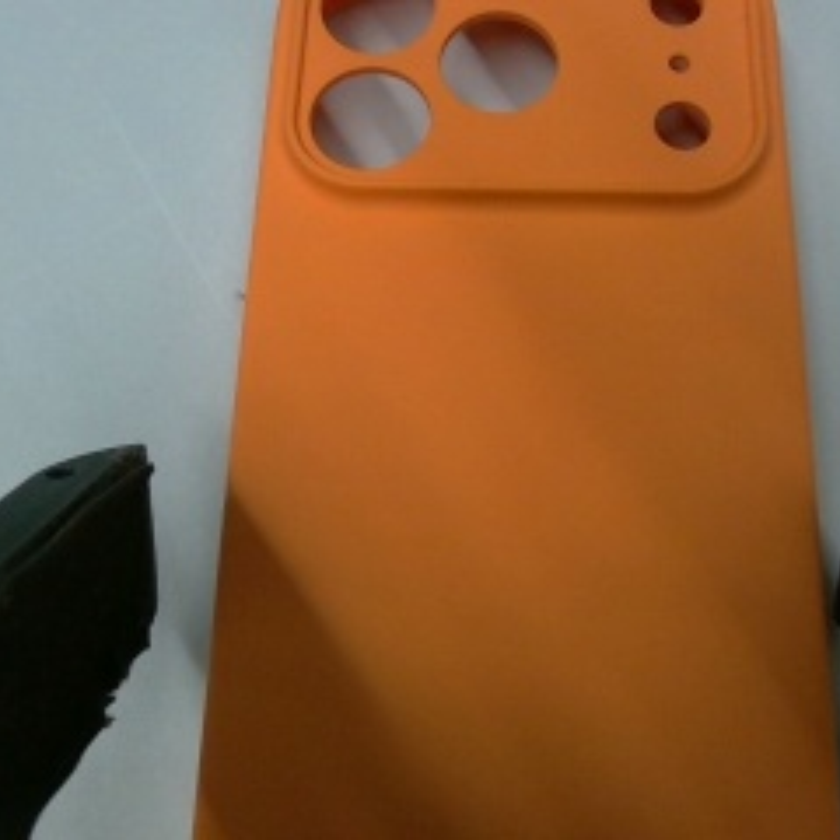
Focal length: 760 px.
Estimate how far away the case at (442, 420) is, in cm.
9.7
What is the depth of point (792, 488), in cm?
9.4
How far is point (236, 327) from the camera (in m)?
0.115
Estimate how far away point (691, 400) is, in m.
0.097
